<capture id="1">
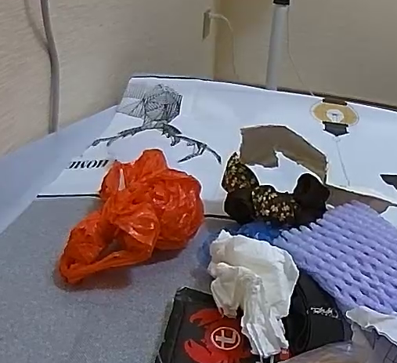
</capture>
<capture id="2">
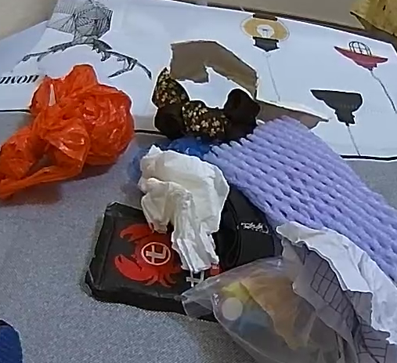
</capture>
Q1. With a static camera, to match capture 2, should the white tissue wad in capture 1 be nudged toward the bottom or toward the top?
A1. Toward the top.

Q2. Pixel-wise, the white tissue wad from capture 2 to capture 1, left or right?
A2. Right.

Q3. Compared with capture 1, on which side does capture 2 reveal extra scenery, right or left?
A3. Right.

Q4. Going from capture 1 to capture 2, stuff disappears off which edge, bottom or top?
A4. Top.

